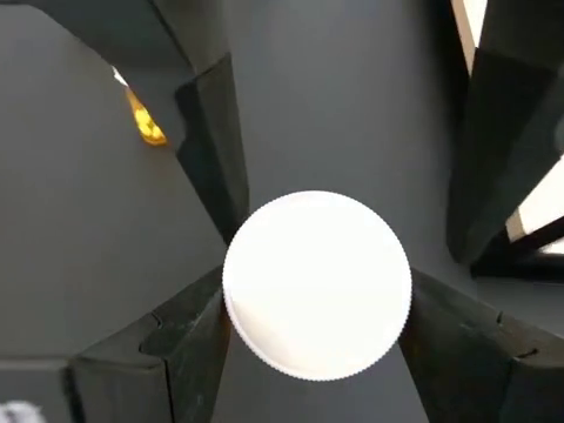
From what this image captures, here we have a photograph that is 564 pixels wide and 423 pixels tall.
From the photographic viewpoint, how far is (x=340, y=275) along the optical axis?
0.093 m

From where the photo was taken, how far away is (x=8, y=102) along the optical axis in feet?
0.786

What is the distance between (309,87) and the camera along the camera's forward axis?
0.276 m

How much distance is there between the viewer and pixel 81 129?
238mm

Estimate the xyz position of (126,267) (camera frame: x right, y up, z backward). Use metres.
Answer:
(-0.086, -0.031, -0.207)

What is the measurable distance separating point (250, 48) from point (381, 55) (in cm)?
10.2

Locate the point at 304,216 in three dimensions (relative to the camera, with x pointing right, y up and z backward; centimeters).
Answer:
(0.6, -0.1, -9.8)

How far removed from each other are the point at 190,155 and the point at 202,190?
0.037 ft

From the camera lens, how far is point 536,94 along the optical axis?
0.266 feet

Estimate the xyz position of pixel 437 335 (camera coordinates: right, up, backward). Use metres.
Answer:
(0.032, -0.026, -0.079)

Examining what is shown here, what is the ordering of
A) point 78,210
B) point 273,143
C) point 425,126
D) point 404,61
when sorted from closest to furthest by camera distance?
point 78,210
point 273,143
point 425,126
point 404,61

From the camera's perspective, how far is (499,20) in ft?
0.315

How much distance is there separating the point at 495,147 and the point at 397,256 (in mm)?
36

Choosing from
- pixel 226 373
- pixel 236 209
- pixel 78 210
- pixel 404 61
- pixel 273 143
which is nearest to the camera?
pixel 236 209

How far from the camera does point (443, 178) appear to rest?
0.259m

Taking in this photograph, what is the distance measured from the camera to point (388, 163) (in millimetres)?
258

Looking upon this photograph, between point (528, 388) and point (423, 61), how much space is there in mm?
296

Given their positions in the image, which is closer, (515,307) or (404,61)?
(515,307)

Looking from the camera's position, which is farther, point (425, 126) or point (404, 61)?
point (404, 61)

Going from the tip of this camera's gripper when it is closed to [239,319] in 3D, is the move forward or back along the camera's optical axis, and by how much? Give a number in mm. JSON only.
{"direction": "back", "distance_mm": 17}

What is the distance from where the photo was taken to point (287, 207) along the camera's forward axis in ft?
0.324

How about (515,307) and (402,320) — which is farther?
(515,307)

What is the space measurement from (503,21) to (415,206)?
162mm

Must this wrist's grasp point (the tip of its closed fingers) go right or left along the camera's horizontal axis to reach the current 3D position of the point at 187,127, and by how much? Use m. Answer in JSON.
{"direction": "left", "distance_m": 0.030}

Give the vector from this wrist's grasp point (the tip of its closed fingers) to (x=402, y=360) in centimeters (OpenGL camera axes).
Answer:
(5.7, -6.2, -9.7)

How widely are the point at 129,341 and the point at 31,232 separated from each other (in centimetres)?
18.7

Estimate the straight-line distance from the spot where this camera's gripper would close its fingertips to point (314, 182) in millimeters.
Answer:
141
